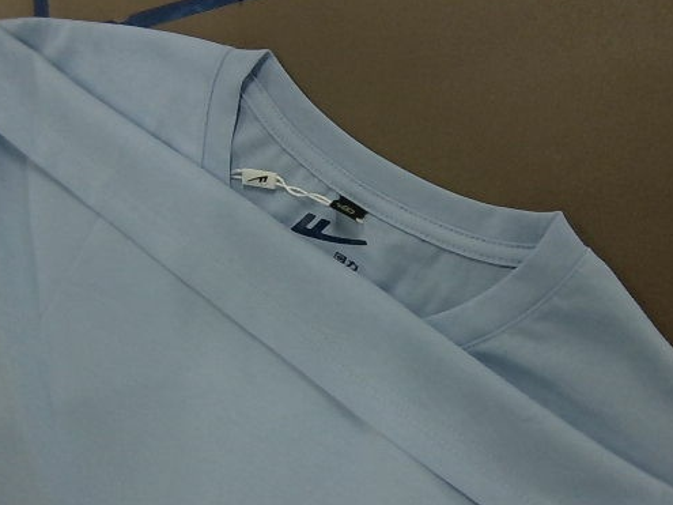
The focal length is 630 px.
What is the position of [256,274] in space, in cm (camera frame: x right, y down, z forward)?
(-3.9, 1.0, 30.2)

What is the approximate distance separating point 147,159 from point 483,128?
0.556ft

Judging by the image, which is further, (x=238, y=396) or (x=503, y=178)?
(x=238, y=396)

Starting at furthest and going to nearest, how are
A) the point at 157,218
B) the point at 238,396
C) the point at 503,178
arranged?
the point at 157,218, the point at 238,396, the point at 503,178

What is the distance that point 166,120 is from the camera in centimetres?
32.6

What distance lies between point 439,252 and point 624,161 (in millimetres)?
85

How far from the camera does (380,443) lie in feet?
0.918

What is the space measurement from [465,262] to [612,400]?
0.081 meters

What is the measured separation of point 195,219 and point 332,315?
0.283 feet

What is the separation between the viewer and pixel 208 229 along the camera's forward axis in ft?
1.024

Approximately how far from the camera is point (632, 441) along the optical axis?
250mm

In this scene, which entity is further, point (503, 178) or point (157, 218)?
point (157, 218)

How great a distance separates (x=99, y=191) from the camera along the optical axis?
1.091 feet

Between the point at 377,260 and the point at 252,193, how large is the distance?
0.072 metres

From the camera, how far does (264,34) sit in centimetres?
31.4

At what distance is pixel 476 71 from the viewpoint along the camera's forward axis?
0.282m

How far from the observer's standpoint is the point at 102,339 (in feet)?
1.068

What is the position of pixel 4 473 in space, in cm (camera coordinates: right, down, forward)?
(-17.8, 11.8, 33.6)

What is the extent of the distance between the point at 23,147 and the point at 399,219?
21.6cm

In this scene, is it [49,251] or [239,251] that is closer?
[239,251]

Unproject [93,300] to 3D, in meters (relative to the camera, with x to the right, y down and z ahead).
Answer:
(-0.128, 0.025, 0.330)

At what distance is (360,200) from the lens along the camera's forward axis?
29.2cm

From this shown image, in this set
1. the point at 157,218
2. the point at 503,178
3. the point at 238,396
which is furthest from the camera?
the point at 157,218
